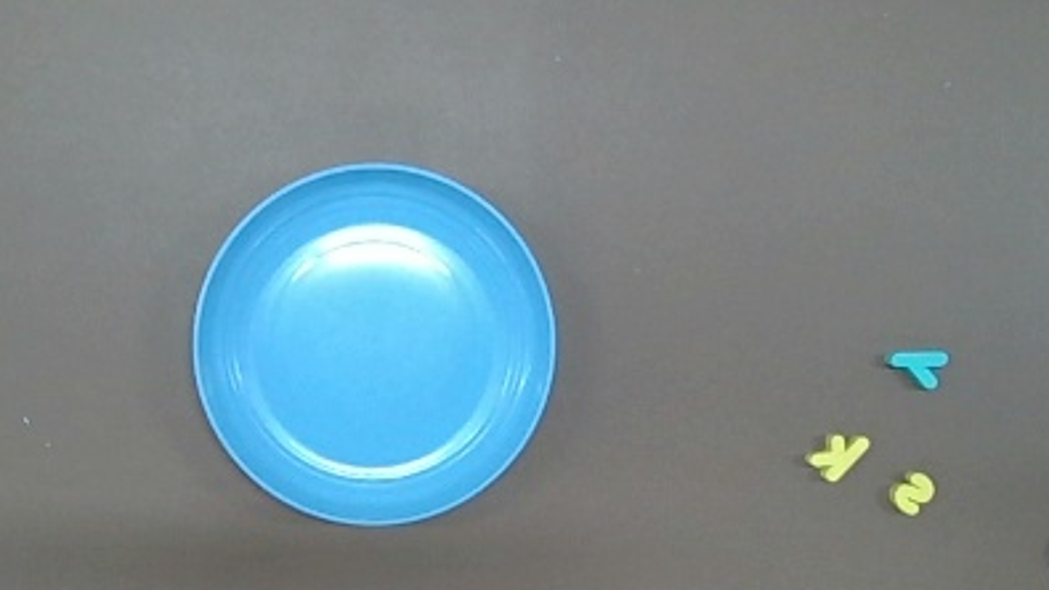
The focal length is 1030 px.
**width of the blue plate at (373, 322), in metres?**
0.196 m

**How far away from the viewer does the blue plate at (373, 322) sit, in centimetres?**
57.8 cm

